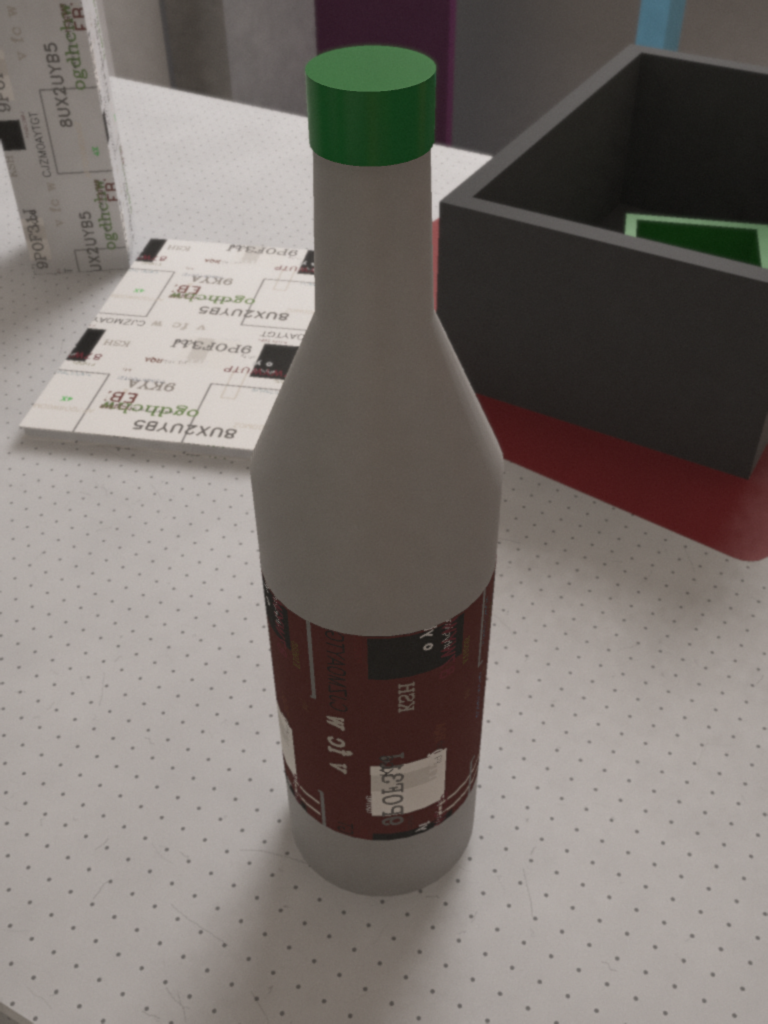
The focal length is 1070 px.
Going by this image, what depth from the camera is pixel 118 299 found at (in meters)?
0.739

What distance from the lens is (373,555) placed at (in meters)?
0.295

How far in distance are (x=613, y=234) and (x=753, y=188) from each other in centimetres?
28.8

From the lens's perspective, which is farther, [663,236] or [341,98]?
[663,236]

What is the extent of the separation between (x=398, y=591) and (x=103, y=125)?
53.5 cm

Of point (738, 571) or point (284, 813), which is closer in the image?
point (284, 813)

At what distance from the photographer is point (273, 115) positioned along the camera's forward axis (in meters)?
1.008

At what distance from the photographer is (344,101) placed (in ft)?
0.777

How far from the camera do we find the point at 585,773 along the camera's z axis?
0.458 m

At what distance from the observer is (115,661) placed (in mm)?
507

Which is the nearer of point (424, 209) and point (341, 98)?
point (341, 98)

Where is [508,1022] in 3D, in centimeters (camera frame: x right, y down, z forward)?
(4.4, 18.1, 38.0)

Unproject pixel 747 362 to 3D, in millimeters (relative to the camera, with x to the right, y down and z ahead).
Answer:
(190, -78, 561)

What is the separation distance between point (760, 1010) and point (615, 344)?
0.344 meters

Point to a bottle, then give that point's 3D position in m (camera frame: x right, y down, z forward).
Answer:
(377, 506), at (-0.002, -0.001, 0.289)

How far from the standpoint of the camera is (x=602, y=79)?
739mm

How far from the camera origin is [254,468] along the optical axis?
314 millimetres

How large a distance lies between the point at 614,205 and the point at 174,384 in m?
0.397
